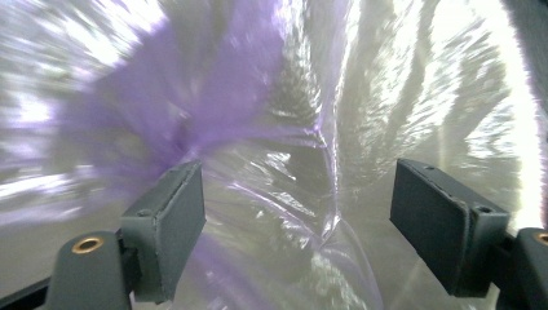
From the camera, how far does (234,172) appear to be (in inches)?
8.54

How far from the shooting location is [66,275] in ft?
0.172

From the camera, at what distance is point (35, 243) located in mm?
202

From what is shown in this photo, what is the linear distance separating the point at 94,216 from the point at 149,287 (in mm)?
183

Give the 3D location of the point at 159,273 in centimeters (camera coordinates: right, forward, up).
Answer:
(-2.8, 6.8, -2.9)

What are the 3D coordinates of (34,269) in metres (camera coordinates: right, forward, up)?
(-0.170, 0.198, -0.081)

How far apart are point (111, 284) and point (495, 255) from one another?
0.271 feet

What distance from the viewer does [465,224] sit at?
2.68 inches

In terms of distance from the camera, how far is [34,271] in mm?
198

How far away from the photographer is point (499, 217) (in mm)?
65

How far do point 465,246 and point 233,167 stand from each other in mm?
168

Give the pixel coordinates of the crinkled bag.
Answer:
(284,181)

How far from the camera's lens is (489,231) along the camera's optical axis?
0.066 metres

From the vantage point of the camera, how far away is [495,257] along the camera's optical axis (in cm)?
6.5
